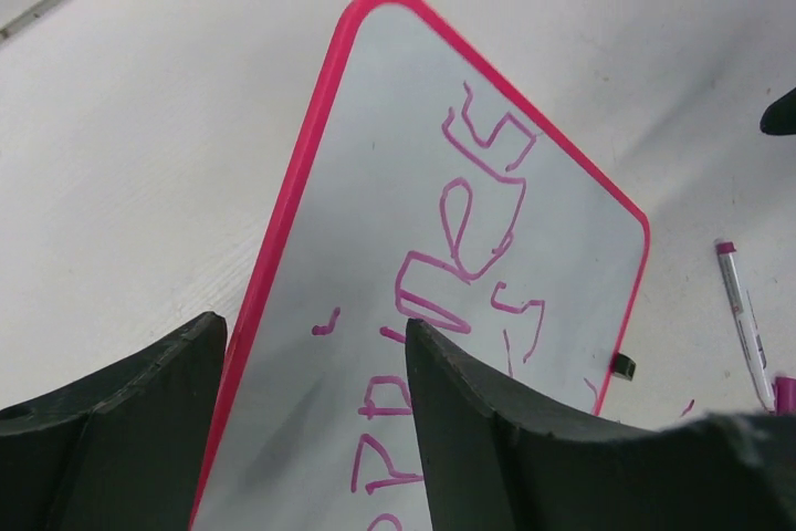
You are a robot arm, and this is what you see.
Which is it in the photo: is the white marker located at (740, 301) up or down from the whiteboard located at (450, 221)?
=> down
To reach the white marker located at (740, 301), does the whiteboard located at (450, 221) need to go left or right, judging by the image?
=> right
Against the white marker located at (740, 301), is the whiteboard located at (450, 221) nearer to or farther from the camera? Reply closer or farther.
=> closer
